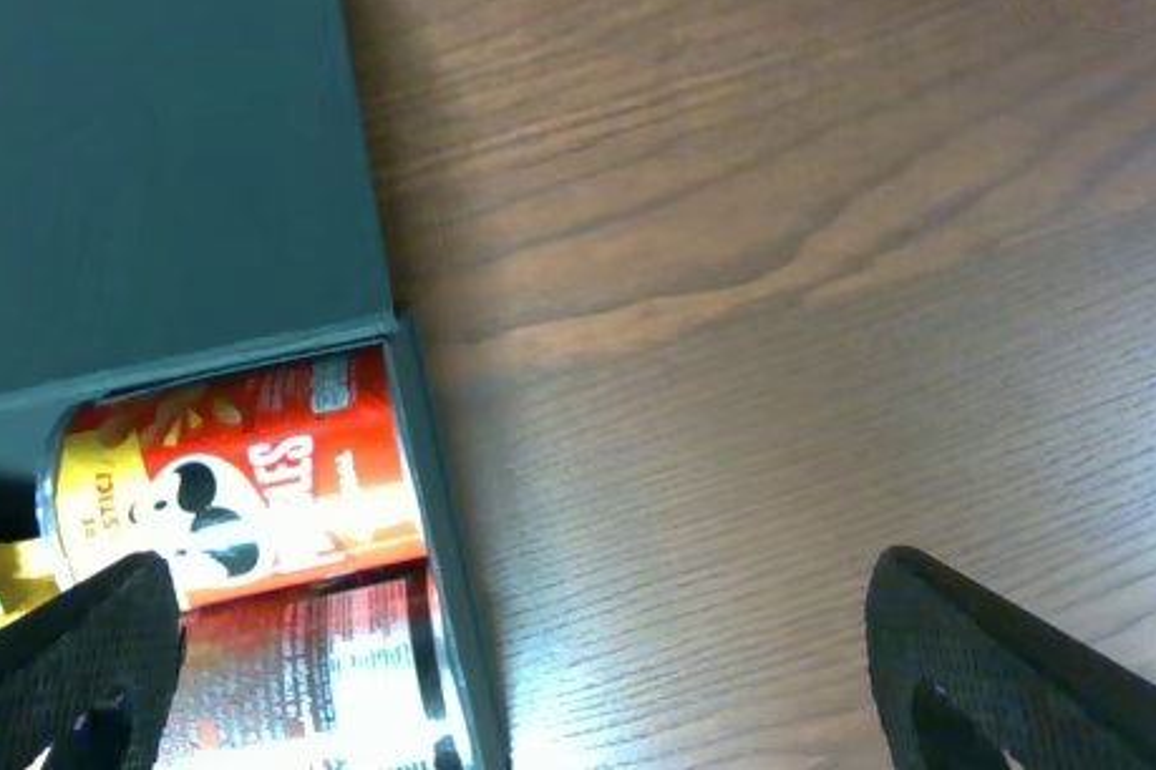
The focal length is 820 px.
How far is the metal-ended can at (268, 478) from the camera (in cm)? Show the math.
Actual size ≈ 9.8 cm
Edges: (45, 527), (402, 450)
Size in pixels = sqrt((402 - 45)^2 + (527 - 450)^2) = 365 px
Depth = focal length * actual size / size in pixels = 820 * 9.8 / 365 = 22.0 cm
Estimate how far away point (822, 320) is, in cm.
30.0
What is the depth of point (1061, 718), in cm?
6.2
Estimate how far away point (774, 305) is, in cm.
29.8
